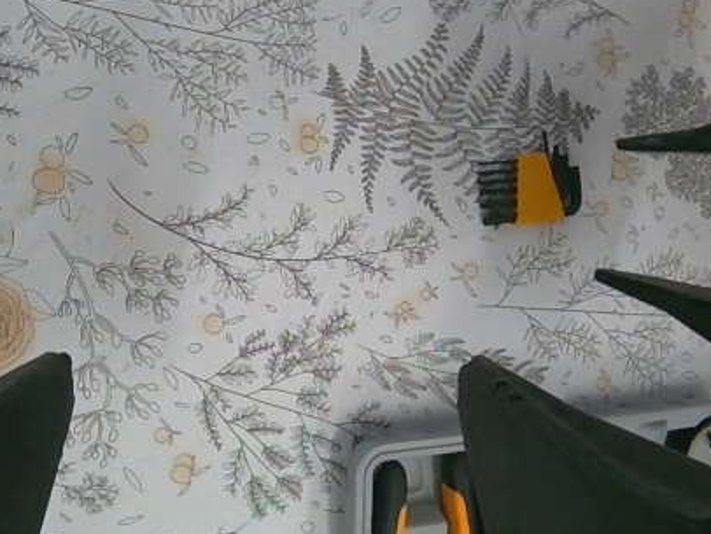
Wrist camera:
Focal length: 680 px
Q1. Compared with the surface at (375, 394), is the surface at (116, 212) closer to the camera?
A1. Yes

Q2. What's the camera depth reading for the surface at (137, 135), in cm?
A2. 28.5cm

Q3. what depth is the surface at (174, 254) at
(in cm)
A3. 29.4cm

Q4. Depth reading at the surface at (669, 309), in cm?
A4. 29.6cm

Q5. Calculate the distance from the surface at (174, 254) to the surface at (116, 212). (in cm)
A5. 3.1cm

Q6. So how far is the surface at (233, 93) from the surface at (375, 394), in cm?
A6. 15.8cm

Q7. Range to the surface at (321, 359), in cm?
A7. 32.4cm

